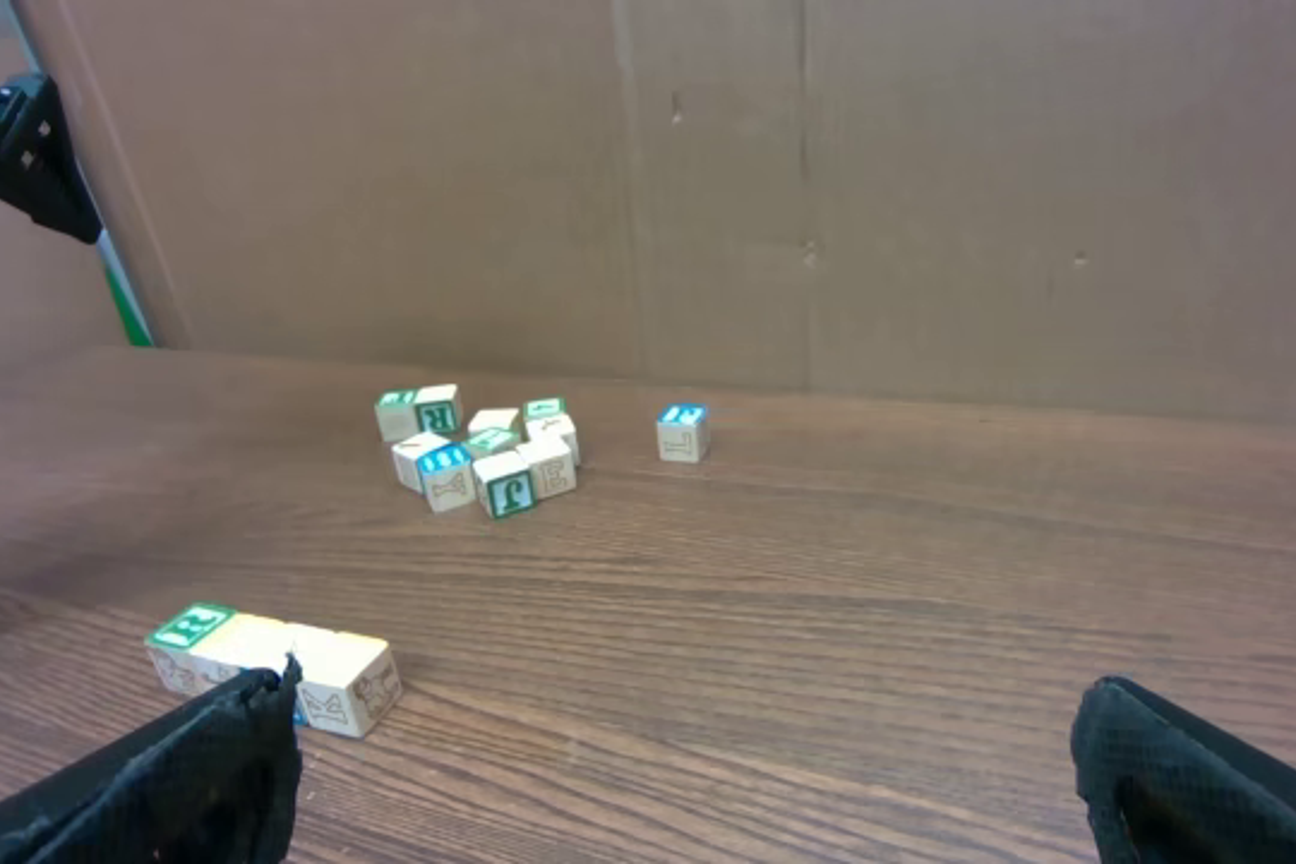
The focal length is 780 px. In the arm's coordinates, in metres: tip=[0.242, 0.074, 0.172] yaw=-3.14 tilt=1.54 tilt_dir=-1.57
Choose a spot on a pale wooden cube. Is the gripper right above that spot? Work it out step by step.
Pale wooden cube: at (548, 454)
Where the gripper would land: below the image
Gap right in the image ≈ -0.116 m
Gap up in the image ≈ 0.381 m
Image right, in the arm's axes = (cos(yaw), sin(yaw)) = (cos(-3.14), sin(-3.14)) = (-1.000, -0.002)
Image up, in the arm's axes = (-sin(yaw), cos(yaw)) = (0.002, -1.000)
Move = gap right * image right + gap up * image up = -0.116 * (-1.000, -0.002) + 0.381 * (0.002, -1.000) = (0.117, -0.381) m
New position = tip + move = (0.242, 0.074) + (0.117, -0.381) = (0.359, -0.307) m
Length of the move = sqrt(0.117^2 + (-0.381)^2) = 0.399 m
Lined up (within 0.02 m)? 0.399 >= 0.02, so no
